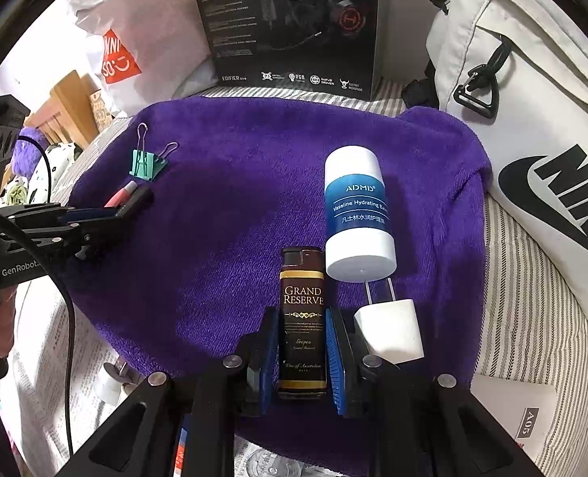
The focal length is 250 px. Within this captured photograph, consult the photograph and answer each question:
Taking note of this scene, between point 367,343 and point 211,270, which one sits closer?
point 367,343

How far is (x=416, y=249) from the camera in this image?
138 millimetres

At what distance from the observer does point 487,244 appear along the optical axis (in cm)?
14.0

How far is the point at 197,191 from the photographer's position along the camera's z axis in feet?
0.601

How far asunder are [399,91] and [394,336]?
0.299 metres

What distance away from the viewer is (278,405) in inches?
3.97

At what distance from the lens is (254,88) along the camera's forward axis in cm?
28.1

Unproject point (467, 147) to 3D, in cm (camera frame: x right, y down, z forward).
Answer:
(11.8, -6.5, 13.0)

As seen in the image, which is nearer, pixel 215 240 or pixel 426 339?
pixel 426 339

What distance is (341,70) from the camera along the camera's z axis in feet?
0.723

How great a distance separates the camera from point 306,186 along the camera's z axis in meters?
0.171

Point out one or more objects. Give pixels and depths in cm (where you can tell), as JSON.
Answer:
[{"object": "white card", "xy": [526, 415]}, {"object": "mint binder clip", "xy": [147, 165], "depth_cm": 19.4}, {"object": "blue-and-white Vaseline stick", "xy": [358, 211], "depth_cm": 11.6}, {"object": "white charger plug", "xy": [390, 327], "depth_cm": 9.5}, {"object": "purple towel", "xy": [238, 171], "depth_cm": 18.8}, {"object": "grey Nike bag", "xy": [558, 159]}]

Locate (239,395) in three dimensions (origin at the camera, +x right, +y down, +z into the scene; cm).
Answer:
(-1.7, 4.8, 6.3)

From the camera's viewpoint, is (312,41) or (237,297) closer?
(237,297)

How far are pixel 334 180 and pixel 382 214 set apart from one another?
0.033m

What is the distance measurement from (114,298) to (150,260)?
0.140 feet

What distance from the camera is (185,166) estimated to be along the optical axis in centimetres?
20.2

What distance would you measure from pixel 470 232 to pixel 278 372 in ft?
0.412
